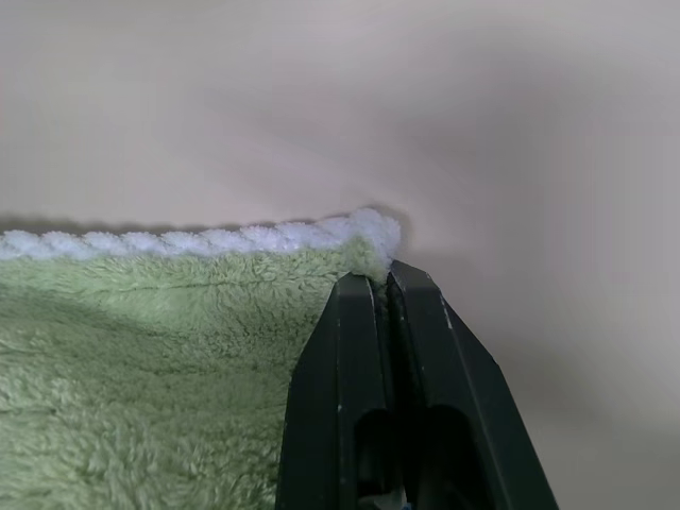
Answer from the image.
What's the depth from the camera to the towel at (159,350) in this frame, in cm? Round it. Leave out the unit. 9
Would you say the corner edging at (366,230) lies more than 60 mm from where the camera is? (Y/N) Y
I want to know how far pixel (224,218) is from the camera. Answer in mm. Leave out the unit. 98
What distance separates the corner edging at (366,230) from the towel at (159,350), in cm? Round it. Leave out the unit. 5
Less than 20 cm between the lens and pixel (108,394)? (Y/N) Y
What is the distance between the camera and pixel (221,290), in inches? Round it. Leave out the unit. 4
